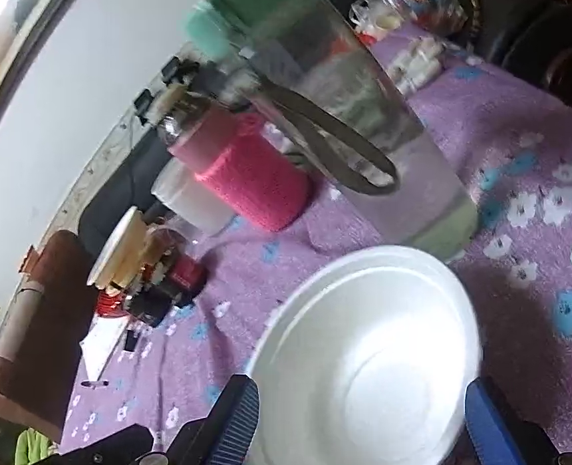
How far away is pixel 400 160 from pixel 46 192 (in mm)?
2126

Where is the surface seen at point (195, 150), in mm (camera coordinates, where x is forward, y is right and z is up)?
(379, -87, 78)

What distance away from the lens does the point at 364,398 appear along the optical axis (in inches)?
9.08

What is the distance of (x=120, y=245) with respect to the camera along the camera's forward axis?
1.960 ft

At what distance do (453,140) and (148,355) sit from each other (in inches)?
17.69

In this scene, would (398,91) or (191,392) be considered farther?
(191,392)

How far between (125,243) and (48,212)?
5.539 feet

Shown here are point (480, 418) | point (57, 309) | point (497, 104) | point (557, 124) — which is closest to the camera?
point (480, 418)

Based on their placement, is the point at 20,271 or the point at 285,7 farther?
the point at 20,271

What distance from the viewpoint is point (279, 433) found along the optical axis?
0.223 meters

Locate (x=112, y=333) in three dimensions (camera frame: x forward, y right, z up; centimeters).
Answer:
(68.9, -32.5, -17.4)

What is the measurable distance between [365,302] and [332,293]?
0.068ft

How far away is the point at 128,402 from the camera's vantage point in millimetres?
484

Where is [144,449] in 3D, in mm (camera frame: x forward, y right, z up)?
(206, -88, -122)

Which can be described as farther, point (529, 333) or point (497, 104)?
point (497, 104)

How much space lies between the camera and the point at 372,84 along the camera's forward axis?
199 mm

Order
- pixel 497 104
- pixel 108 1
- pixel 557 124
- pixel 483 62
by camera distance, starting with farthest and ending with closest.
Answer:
pixel 108 1, pixel 483 62, pixel 497 104, pixel 557 124

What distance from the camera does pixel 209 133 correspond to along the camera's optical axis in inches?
14.78

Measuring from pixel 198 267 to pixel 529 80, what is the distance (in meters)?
0.925

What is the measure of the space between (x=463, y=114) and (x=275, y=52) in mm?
199

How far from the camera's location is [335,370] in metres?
0.254

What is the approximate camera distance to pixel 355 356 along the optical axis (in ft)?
0.816

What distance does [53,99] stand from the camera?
161.8 centimetres
